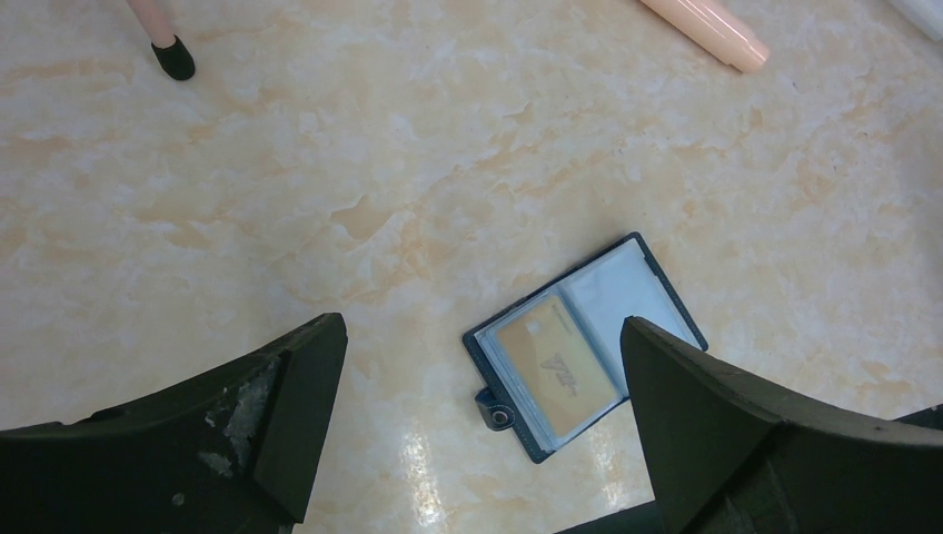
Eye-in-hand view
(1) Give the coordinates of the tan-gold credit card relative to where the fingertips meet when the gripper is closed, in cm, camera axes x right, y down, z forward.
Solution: (6.2, 6.2, 18.7)
